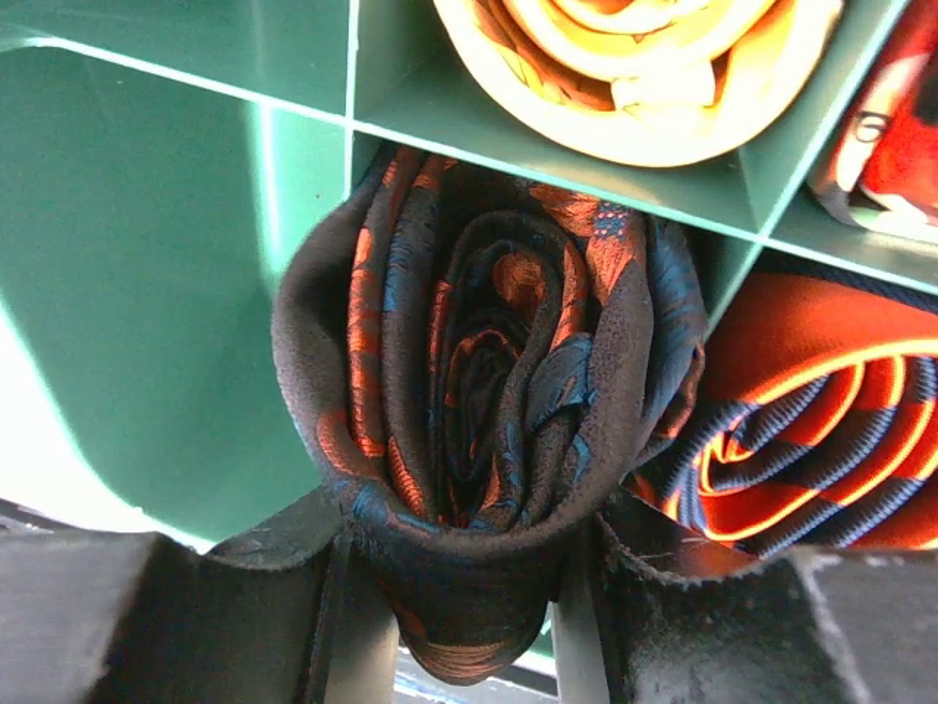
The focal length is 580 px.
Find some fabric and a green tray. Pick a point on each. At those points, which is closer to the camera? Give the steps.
Fabric: at (490, 333), depth ≈ 9.8 cm
Green tray: at (181, 140), depth ≈ 13.1 cm
Compare the depths: 9.8 < 13.1
Closer: fabric
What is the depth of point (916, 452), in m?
0.102
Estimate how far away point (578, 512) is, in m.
0.071
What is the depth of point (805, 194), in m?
0.085
